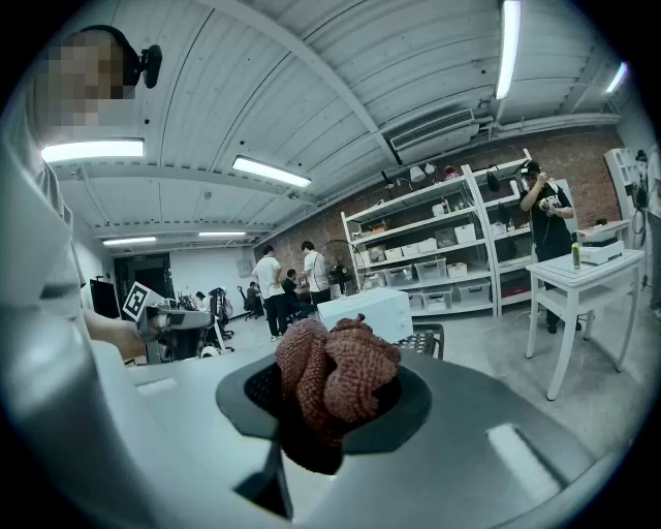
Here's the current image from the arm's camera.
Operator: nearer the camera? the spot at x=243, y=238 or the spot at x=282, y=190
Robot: Pretty sure it's the spot at x=282, y=190.
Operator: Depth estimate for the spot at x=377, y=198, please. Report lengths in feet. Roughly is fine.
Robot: It's about 9 feet away.
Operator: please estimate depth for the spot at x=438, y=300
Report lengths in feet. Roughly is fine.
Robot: 6 feet from the camera.
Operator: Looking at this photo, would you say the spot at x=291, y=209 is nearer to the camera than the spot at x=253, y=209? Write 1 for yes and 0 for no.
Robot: 0
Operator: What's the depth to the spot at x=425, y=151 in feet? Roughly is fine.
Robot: Maybe 6 feet.
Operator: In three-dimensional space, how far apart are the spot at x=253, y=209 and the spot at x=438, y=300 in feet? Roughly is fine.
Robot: My estimate is 14 feet.
